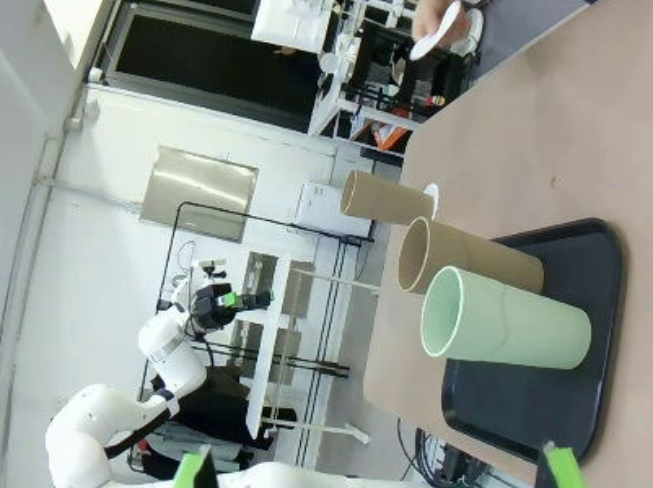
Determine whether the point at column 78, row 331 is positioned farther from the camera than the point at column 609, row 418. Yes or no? Yes.
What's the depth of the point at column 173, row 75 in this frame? 4.65m.
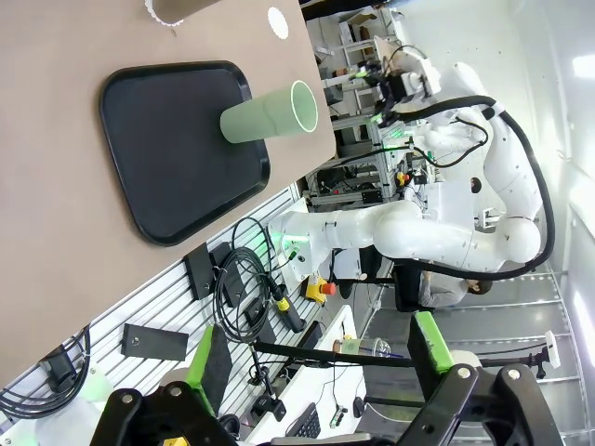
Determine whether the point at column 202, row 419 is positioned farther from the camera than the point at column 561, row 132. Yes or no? No.
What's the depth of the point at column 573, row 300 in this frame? 3.06m.
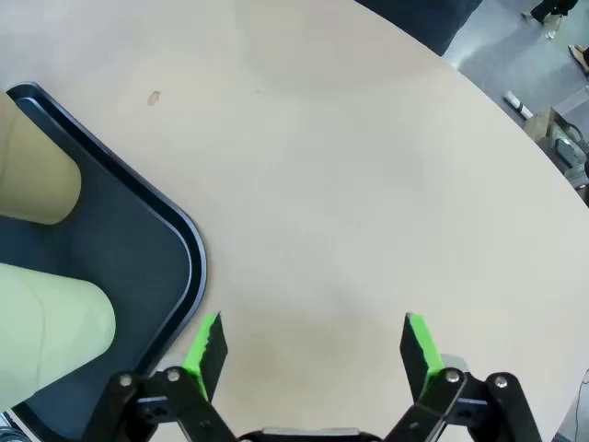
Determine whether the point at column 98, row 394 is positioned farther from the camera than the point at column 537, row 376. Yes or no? No.
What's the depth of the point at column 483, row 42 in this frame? 1.43m.
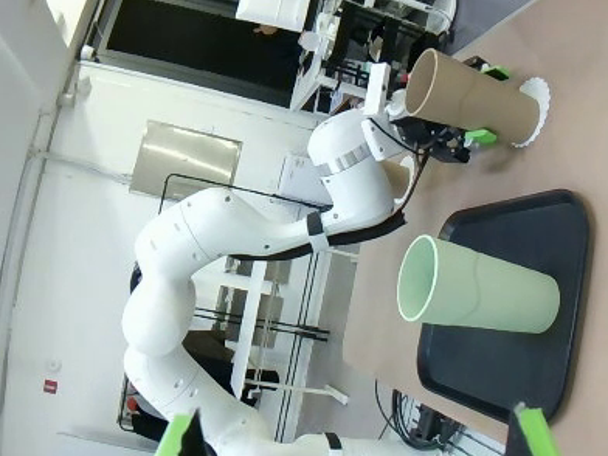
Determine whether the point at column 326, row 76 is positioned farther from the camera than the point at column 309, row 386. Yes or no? No.
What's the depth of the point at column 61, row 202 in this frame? 4.18m.
